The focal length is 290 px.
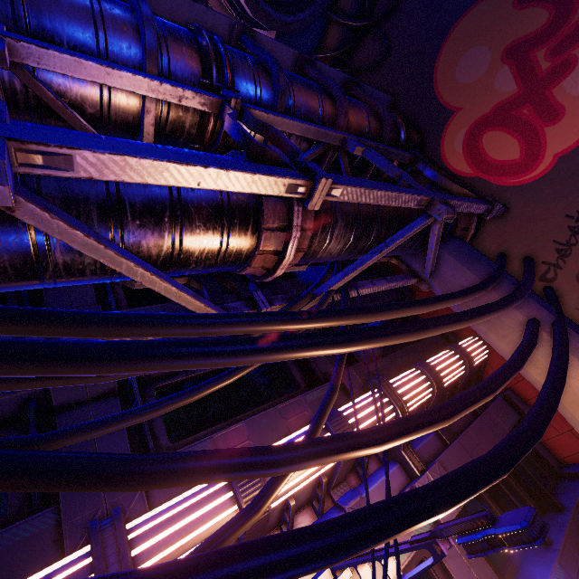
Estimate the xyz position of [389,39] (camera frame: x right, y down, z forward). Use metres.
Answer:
(2.82, -7.05, 8.16)

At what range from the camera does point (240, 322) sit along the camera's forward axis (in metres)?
2.29

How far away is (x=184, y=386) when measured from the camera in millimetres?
5941

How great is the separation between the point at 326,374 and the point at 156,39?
6.76 meters

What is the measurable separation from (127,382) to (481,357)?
9.45m

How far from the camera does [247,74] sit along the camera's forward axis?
4.56 meters

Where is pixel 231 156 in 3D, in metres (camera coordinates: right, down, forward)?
(-0.66, -1.50, 3.28)

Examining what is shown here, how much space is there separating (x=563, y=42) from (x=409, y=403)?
769 cm

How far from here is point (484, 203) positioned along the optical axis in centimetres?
570

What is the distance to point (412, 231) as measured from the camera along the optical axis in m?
4.34

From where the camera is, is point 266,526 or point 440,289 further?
point 440,289

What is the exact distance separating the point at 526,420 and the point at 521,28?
25.5 ft

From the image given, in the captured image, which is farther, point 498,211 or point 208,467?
point 498,211

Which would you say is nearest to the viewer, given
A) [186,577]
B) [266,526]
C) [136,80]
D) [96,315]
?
[186,577]

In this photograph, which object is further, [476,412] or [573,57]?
[476,412]

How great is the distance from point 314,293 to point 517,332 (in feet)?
13.0

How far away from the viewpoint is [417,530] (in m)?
4.90

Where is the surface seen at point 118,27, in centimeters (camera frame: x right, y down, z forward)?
(-205, -316, 349)

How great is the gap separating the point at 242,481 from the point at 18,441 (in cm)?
285

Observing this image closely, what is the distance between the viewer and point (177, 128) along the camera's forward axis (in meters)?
4.32

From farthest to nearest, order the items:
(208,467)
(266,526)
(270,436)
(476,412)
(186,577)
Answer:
(476,412), (270,436), (266,526), (208,467), (186,577)

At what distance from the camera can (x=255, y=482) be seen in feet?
13.0

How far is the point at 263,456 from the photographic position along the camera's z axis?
1817mm
